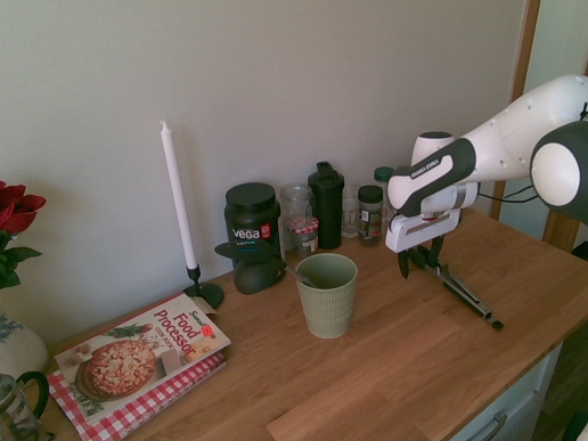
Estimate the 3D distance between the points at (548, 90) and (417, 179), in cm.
27.4
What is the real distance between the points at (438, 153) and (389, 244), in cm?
31.4
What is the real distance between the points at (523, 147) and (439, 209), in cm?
27.3
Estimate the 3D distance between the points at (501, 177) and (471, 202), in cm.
19.4
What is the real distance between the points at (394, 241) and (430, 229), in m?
0.101
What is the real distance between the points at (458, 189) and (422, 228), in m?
0.185
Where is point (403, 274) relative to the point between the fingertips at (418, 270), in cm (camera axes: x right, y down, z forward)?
-4.1, 0.5, -3.0
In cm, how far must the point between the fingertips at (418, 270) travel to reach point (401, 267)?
6.0
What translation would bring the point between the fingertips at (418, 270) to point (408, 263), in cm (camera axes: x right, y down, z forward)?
-3.4, -2.1, -5.3
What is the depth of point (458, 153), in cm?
68.4
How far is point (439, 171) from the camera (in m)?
0.730
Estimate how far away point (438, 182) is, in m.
0.736
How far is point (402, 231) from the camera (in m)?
0.974
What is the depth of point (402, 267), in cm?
106.1
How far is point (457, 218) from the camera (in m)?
1.057
